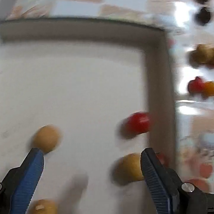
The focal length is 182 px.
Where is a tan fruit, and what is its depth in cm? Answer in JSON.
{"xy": [46, 138], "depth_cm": 16.3}
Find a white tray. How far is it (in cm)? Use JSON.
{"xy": [66, 79], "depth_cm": 20.3}
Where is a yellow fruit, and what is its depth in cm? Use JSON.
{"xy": [43, 211], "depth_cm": 14.5}
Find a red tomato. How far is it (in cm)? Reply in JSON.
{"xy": [136, 124], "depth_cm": 17.3}
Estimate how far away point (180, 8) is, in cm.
24.0
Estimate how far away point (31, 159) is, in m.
0.11
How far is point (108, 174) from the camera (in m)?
0.18
